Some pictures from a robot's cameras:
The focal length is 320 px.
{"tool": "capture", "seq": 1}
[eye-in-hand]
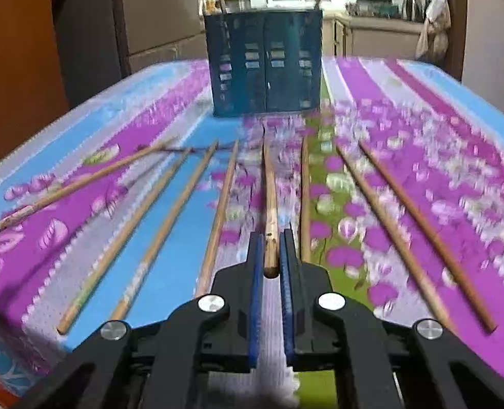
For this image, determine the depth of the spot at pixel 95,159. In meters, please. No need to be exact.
Around 0.34 meters.

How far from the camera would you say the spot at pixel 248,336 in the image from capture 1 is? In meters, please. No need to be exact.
0.07 meters from the camera.

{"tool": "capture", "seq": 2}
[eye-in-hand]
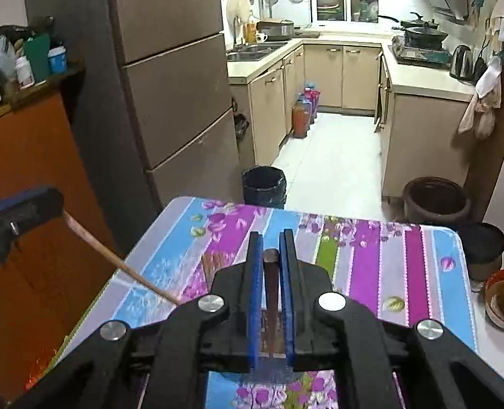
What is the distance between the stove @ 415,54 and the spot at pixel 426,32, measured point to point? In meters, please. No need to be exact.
I get 0.18 meters.

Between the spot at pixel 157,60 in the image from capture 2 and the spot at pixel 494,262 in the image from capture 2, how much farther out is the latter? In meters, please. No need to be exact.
It's 0.32 meters deeper.

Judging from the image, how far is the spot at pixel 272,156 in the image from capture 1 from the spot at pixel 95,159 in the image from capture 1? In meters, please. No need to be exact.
About 0.21 meters apart.

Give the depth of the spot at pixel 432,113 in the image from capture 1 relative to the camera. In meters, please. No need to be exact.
I'd estimate 0.39 meters.

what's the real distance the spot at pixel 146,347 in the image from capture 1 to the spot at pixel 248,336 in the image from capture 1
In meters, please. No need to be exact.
Best guess: 0.03 meters.

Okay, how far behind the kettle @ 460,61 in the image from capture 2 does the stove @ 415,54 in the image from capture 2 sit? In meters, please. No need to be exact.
Just about 0.28 meters.

